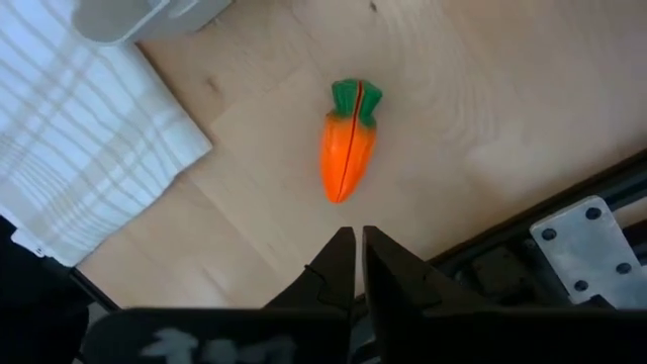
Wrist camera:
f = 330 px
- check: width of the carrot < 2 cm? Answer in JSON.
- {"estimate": false}
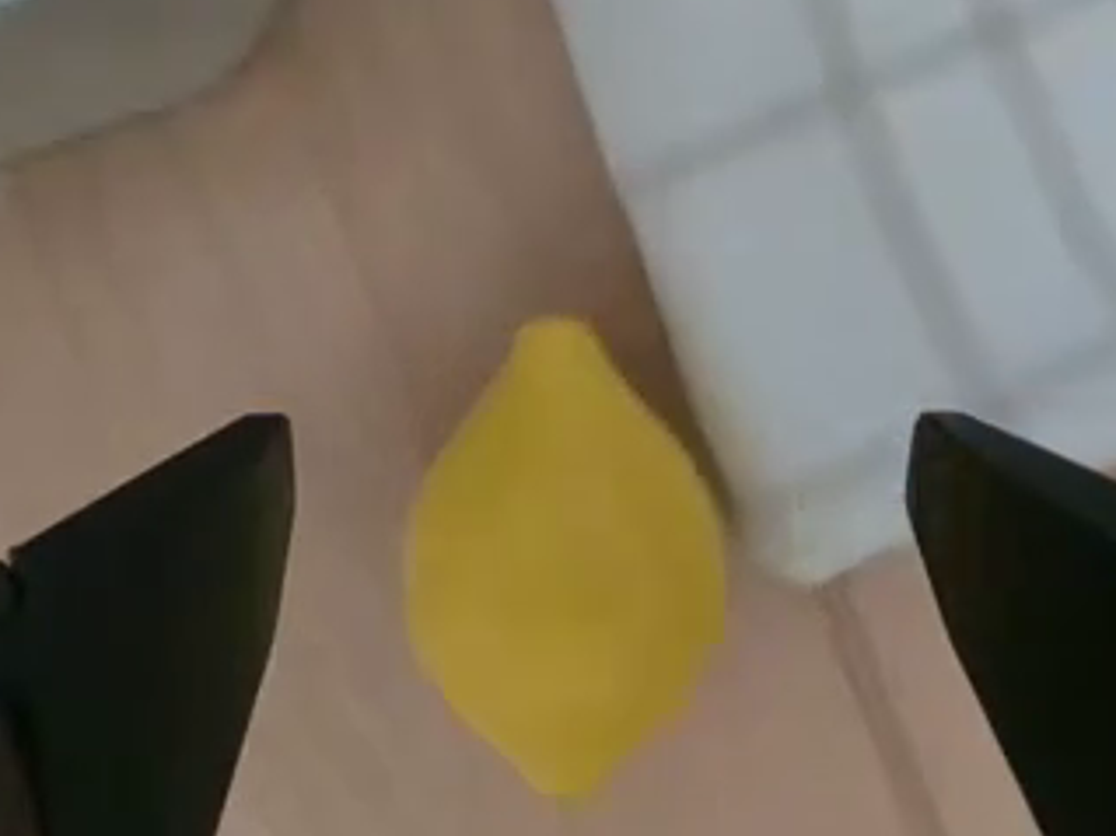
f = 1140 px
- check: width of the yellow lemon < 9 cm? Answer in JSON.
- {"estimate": true}
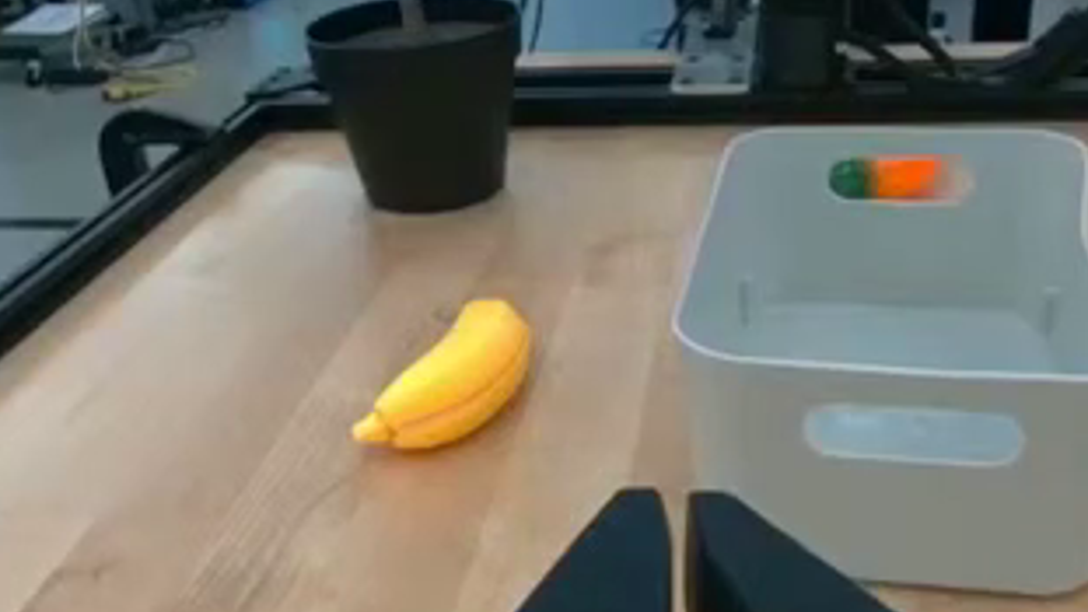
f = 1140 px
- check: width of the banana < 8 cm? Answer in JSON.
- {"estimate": true}
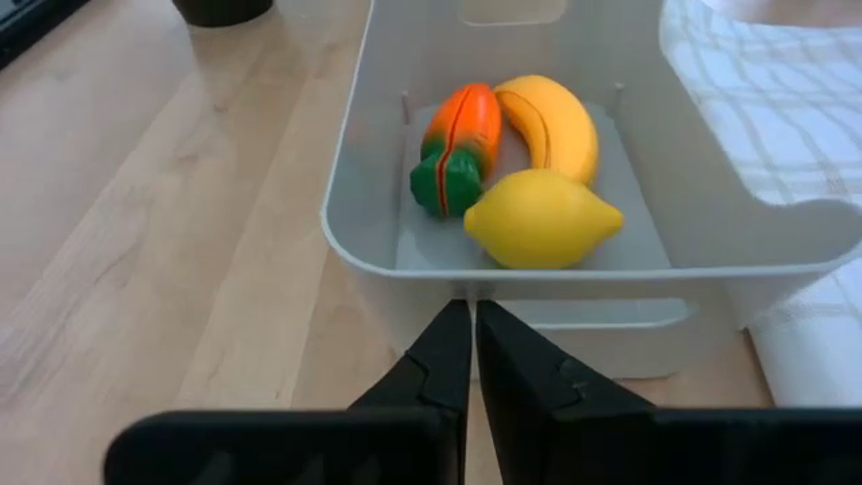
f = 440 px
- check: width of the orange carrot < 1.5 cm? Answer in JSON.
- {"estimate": false}
